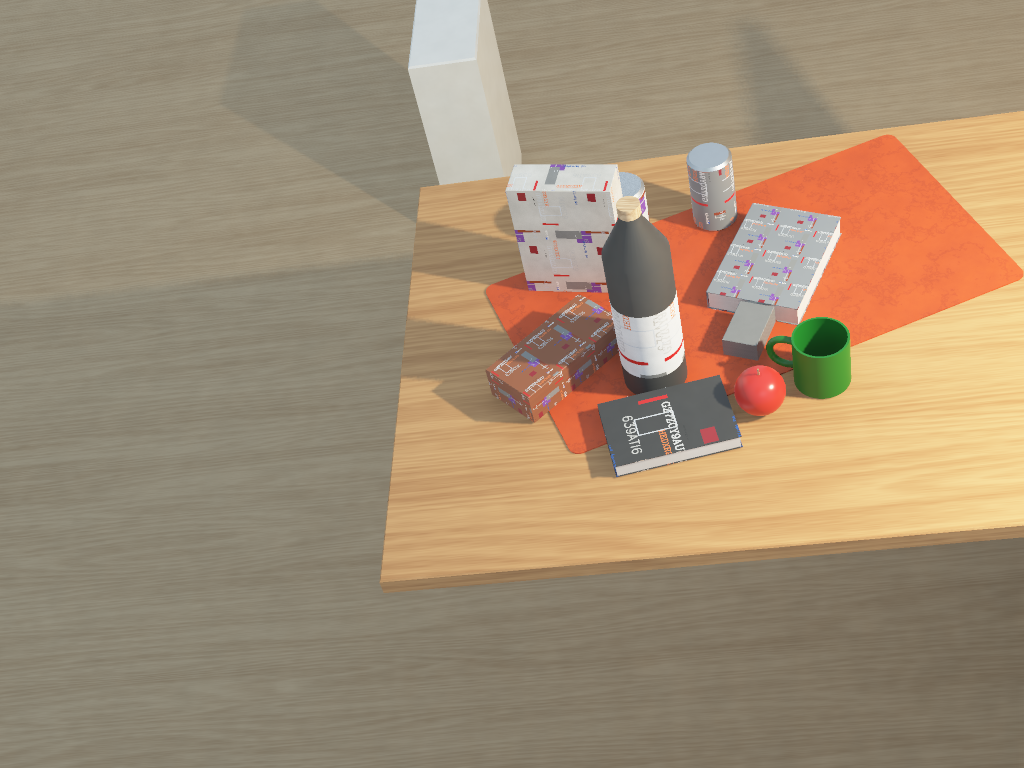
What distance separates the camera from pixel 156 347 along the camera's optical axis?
364.7cm

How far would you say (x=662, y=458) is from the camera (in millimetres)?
1982

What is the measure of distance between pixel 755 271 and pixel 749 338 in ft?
0.431

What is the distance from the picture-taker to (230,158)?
13.521ft

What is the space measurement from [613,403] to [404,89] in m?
2.342

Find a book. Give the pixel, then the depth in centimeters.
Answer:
(775, 261), 216.8 centimeters

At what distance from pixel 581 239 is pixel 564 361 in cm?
19.6

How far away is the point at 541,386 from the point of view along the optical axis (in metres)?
2.056

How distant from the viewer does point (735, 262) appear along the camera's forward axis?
7.159ft

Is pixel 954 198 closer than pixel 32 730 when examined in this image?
Yes

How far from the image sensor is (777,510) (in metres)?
1.911

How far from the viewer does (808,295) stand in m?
2.138

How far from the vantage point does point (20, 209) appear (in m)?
4.135

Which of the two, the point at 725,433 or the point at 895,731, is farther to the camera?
the point at 895,731

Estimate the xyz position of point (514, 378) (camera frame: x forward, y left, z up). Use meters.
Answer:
(2.075, -0.003, 0.008)

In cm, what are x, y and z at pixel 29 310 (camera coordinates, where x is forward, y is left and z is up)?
(383.1, 121.6, 18.5)

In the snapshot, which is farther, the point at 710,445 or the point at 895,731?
the point at 895,731

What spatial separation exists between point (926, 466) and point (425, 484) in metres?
0.653

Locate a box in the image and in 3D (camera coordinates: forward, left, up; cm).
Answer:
[554, 358], at (208.8, -5.8, 3.5)
